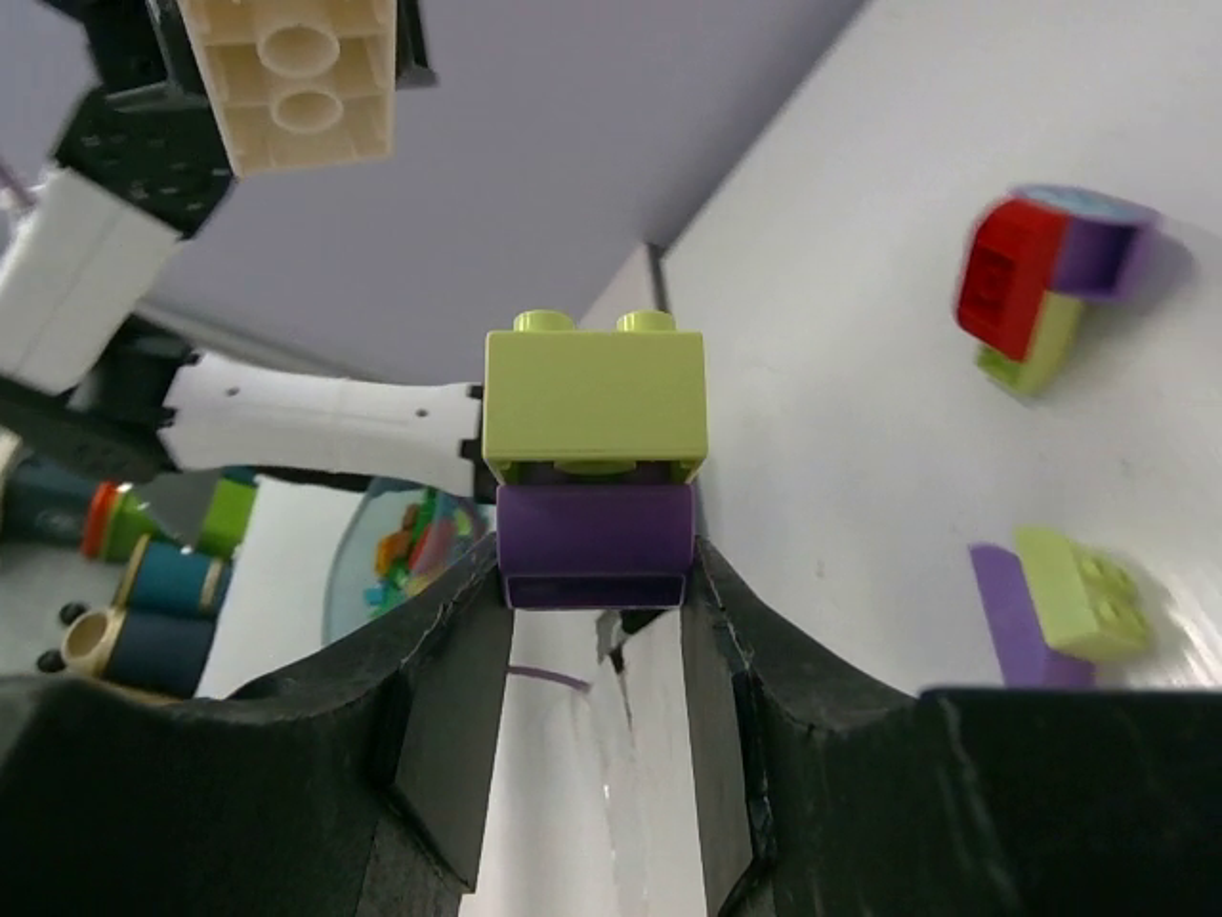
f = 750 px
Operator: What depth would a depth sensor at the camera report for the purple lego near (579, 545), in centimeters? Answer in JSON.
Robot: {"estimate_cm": 12.0}
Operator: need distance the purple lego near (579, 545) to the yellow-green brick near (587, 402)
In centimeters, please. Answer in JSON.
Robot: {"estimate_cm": 2.6}
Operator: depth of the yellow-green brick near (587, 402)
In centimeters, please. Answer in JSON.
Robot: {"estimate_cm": 10.5}
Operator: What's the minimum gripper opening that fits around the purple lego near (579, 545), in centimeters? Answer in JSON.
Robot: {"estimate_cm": 3.1}
